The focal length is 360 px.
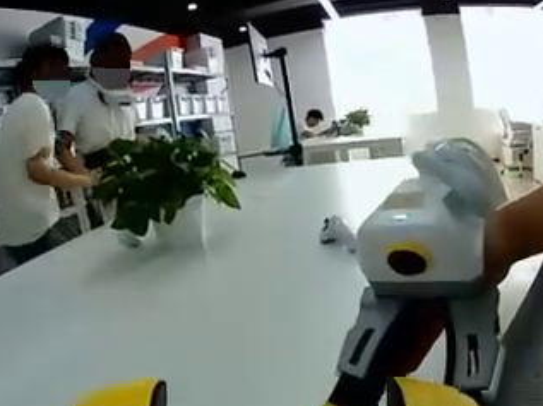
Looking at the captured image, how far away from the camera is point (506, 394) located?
25.2 centimetres

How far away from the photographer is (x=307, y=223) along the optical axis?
3.065 ft

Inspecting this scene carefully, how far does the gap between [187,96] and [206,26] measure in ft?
5.664

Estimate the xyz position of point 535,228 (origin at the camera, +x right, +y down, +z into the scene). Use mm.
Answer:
(214, 19, 237)

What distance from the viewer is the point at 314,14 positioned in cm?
541.8

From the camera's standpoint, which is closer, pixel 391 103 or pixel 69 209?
pixel 69 209

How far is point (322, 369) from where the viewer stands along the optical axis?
0.373 m

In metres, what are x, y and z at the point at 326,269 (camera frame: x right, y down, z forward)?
(0.098, 0.120, 0.639)

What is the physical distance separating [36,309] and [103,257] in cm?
29.4

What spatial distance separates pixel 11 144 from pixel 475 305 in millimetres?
1804

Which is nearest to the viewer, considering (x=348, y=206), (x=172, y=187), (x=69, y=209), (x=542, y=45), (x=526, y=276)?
(x=526, y=276)

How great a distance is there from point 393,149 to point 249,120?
329.9 centimetres

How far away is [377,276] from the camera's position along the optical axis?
0.201 meters

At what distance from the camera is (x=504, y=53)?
15.253 feet

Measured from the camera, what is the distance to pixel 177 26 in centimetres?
449.7

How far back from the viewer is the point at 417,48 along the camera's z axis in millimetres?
5167

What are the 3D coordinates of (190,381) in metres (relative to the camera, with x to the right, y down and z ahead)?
(-0.097, 0.209, 0.383)

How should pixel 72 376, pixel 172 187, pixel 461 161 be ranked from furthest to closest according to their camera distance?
pixel 172 187, pixel 72 376, pixel 461 161

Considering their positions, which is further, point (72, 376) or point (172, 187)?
point (172, 187)

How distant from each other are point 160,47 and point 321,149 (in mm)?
2567

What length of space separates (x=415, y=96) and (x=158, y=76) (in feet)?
12.785

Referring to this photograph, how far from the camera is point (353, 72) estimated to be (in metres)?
5.561

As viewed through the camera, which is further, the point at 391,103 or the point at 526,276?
the point at 391,103
